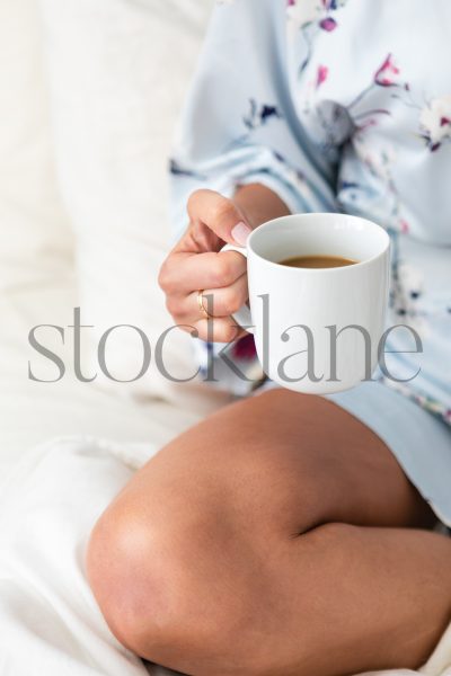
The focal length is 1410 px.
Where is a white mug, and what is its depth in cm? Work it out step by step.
Position in the image: (317, 301)
Opposite edges: (317, 215), (317, 393)
Size in the image = 393 - 215 = 178 px
True size ≈ 10.3 cm
Distance = focal length * true size / size in the image = 1410 * 10.3 / 178 = 81.6 cm
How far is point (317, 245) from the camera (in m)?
0.838
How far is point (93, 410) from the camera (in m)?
1.146
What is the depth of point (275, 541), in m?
0.903
